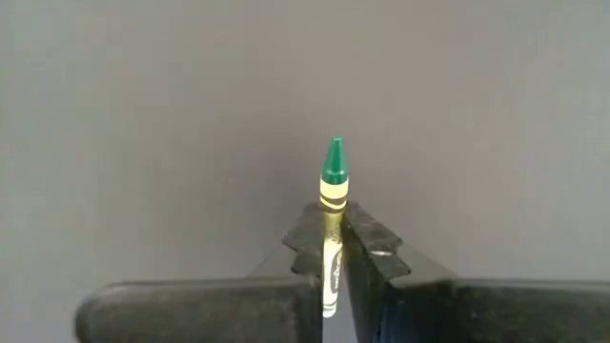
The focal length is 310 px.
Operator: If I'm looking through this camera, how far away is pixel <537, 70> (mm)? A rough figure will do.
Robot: around 153mm
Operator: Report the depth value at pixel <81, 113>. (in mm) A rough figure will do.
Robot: around 144mm
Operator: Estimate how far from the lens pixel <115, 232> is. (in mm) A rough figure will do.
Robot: around 145mm
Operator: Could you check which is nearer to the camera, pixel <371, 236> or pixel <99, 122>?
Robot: pixel <371, 236>
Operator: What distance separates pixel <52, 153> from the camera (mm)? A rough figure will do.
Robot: around 144mm
